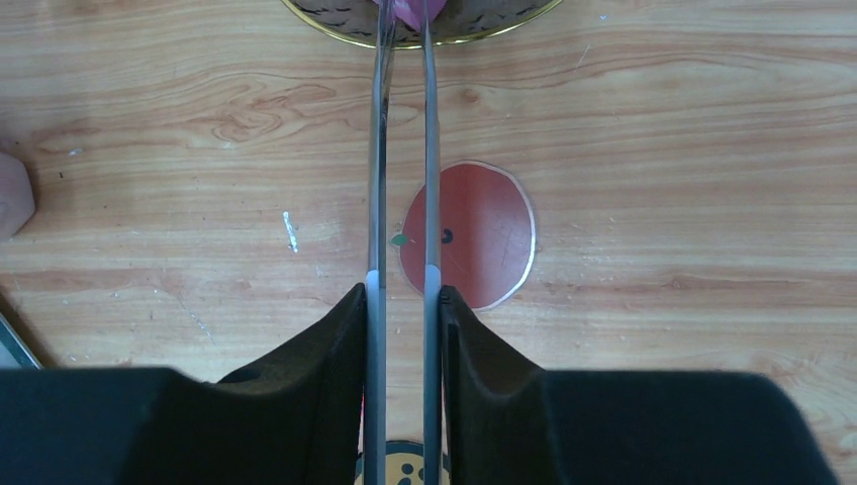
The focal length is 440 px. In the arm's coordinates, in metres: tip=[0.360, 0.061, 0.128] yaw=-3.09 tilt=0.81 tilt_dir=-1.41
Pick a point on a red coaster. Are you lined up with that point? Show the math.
Red coaster: at (486, 209)
Spot straight below the gripper: (437, 260)
Error right in the image ≈ 0.029 m
Error up in the image ≈ 0.031 m
Image right, in the arm's axes = (cos(yaw), sin(yaw)) = (cos(-3.09), sin(-3.09)) = (-0.999, -0.052)
Image up, in the arm's axes = (-sin(yaw), cos(yaw)) = (0.052, -0.999)
Move = error right * image right + error up * image up = 0.029 * (-0.999, -0.052) + 0.031 * (0.052, -0.999) = (-0.027, -0.032) m
Target = tip + move = (0.360, 0.061) + (-0.027, -0.032) = (0.333, 0.029) m
Distance to move = sqrt((-0.027)^2 + (-0.032)^2) = 0.042 m
Lined up (within 0.02 m)? 0.042 >= 0.02, so no
